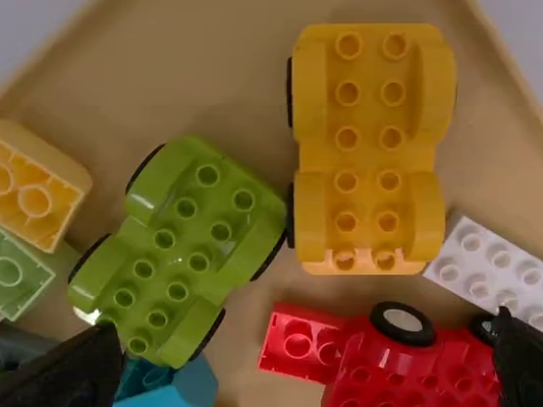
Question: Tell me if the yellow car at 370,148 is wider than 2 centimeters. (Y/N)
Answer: Y

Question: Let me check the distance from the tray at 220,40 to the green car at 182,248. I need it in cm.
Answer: It's about 8.5 centimeters.

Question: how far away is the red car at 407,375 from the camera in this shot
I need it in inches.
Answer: Looks like 5.8 inches.

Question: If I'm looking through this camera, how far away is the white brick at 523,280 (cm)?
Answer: 16.8 centimeters.

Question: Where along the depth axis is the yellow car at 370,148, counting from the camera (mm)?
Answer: Somewhere near 142 millimeters.

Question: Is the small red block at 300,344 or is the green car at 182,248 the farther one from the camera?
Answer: The small red block, I'd say.

